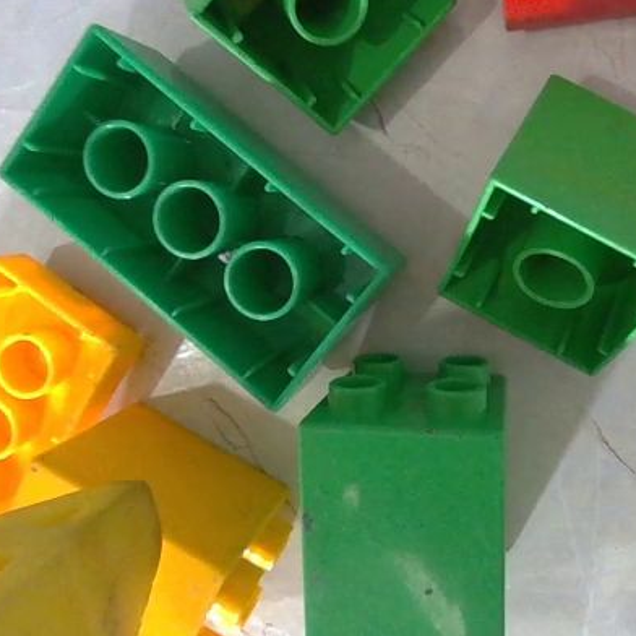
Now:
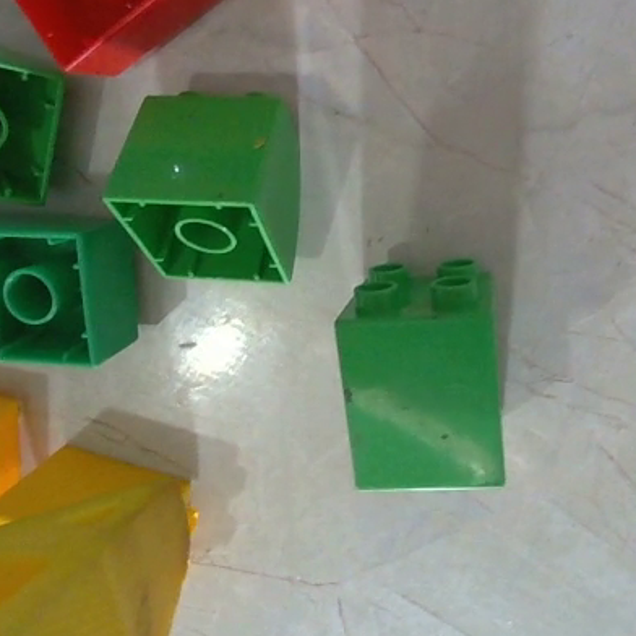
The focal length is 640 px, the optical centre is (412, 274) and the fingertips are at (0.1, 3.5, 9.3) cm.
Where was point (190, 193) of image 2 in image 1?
[608, 228]
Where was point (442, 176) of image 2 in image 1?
out of view
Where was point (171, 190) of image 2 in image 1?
[583, 211]
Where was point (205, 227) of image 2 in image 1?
[564, 269]
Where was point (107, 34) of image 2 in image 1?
out of view
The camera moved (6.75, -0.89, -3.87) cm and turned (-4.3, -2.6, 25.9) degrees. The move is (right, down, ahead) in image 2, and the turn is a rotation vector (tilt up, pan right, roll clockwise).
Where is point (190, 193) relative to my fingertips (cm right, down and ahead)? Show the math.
Same point in image 1: (608, 228)
Lens distortion: small
Without the rotation = (608, 228) rotated by (4.3, 2.6, -25.9) degrees = (590, 90)
Parallax in x = 590 − 190 = 400 px
Pixels from centre = 590 − 412 = 178 px
Depth = (focal length × move right − pixels from centre × move ahead) / parallax = (640 × 6.75 − 178 × (-3.87)) / 400 = (4320 − (-688.86)) / 400 = 5008.86 / 400 = 12.5 cm
Right of the camera = (x − centre x) × depth / focal length = (190 − 412) × 12.5 / 640 = -4.3 cm
Down from the camera = (y − centre y) × depth / focal length = (193 − 274) × 12.5 / 640 = -1.6 cm
From the fingertips = (right, down, depth) − fingertips = (-4.3, -1.6, 12.5) − (0.1, 3.5, 9.3) = (-4.4, -5.1, 3.2) cm
Is that point where the fingertips would close? no
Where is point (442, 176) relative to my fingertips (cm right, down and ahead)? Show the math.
Same point in image 1: out of view, so can't triangulate
Depth ≈ 14.8 cm
Right of the camera = (x − centre x) × depth / focal length = (442 − 412) × 14.8 / 640 = 0.7 cm
Down from the camera = (y − centre y) × depth / focal length = (176 − 274) × 14.8 / 640 = -2.3 cm
From the fingertips = (right, down, depth) − fingertips = (0.7, -2.3, 14.8) − (0.1, 3.5, 9.3) = (0.6, -5.8, 5.5) cm
Is that point where the fingertips would close? no
